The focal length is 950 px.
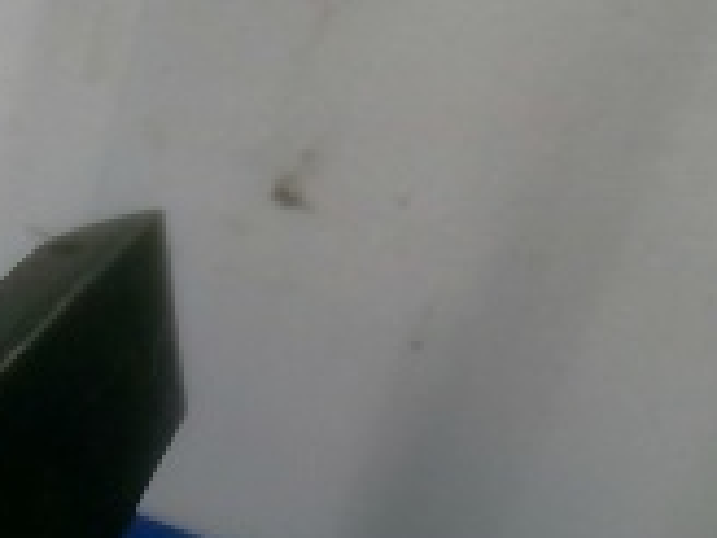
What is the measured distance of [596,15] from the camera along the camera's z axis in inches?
7.37

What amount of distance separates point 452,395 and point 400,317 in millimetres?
21

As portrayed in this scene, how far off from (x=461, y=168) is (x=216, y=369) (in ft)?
0.236

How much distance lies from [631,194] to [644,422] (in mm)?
51

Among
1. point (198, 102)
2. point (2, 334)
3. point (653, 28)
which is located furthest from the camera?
point (198, 102)

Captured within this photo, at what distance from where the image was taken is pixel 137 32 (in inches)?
8.06

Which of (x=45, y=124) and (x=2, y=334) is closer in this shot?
(x=2, y=334)

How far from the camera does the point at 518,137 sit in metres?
0.196

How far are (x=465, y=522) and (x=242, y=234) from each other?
8.2cm

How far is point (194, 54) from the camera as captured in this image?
0.668 feet

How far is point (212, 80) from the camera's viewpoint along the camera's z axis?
20.4cm

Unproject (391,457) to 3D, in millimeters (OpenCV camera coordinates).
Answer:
(8, 42, 217)

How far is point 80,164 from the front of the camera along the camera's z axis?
0.214 meters

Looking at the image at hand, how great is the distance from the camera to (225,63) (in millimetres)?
203

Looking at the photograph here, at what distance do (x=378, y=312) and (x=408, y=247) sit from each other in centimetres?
1.6

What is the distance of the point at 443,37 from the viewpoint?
0.193 metres

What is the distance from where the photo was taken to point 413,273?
0.206m

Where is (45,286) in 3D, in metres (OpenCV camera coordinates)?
(-0.028, 0.002, 0.089)

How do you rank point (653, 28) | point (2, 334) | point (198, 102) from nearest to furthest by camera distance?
1. point (2, 334)
2. point (653, 28)
3. point (198, 102)

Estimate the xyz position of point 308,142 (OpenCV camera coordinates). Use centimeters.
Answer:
(-1.0, -2.7, 20.4)

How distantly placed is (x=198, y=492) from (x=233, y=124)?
0.086 metres

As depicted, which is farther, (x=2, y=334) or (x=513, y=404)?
(x=513, y=404)
